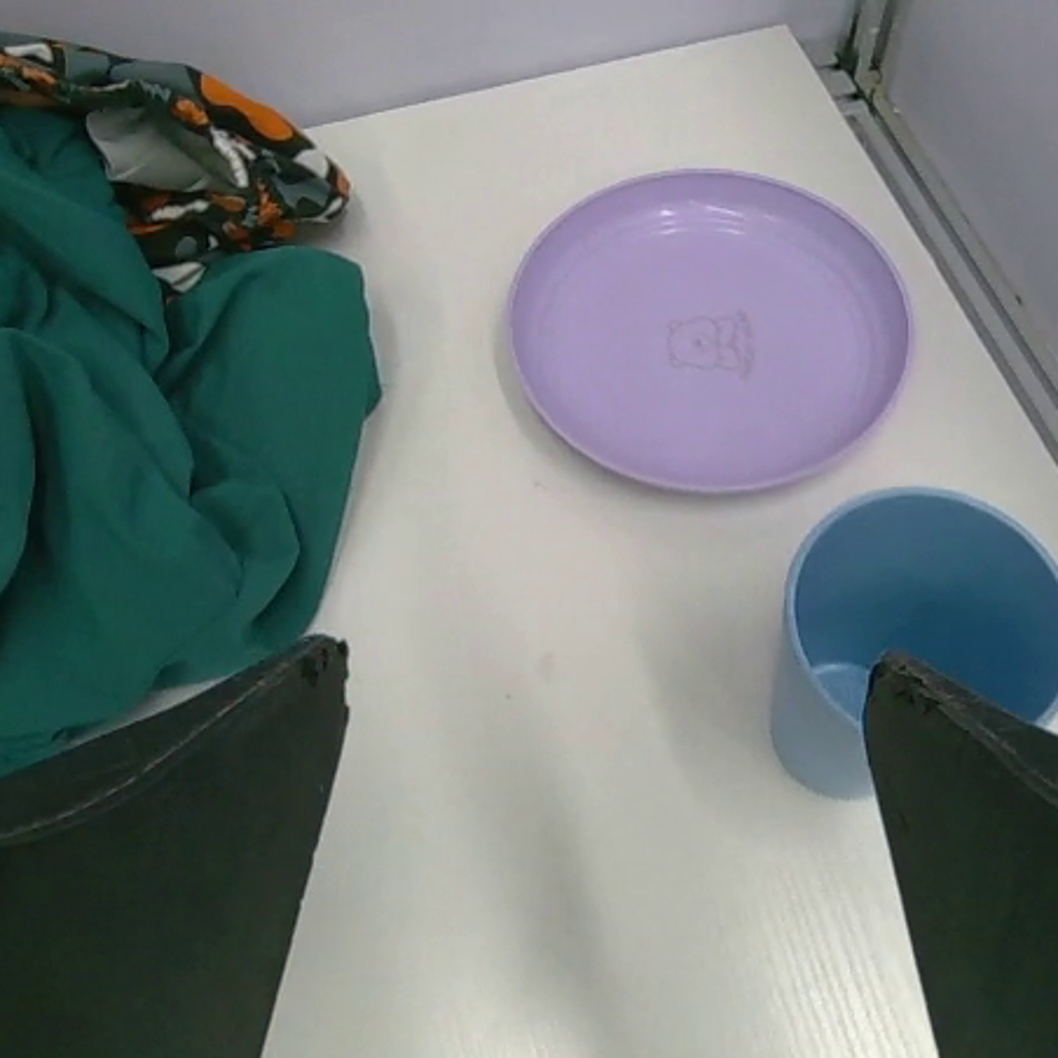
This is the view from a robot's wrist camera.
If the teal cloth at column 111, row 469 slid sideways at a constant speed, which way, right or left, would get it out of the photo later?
Right.
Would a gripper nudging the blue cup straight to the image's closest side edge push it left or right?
Right.
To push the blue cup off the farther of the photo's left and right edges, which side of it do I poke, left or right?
Right.
